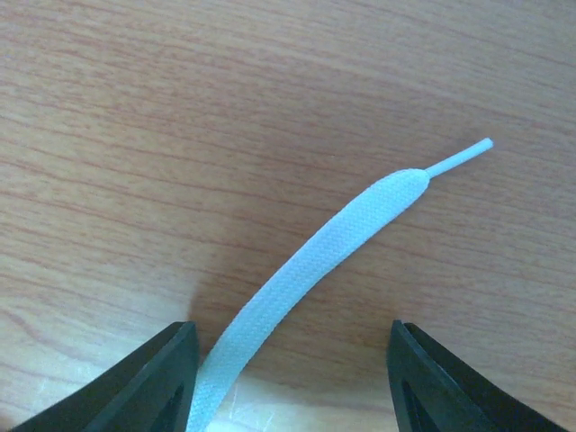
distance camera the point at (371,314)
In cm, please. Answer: 9.7 cm.
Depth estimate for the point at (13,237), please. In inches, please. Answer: 3.8 in.
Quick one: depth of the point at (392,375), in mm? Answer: 96 mm.
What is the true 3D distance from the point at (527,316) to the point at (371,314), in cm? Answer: 4.4 cm.
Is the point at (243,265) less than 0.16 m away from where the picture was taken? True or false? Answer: True.
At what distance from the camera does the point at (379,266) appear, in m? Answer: 0.097 m.
